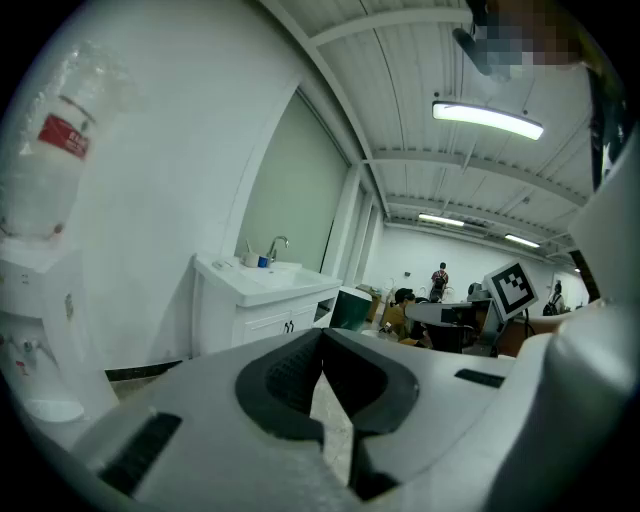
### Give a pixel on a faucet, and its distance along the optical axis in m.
(272, 250), 1.12 m

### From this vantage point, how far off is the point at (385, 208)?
4.25 m.

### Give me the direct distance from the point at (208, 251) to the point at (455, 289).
5.87 m.

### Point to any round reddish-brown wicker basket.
Round reddish-brown wicker basket not found.

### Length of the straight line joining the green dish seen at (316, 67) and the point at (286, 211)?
No green dish in view.

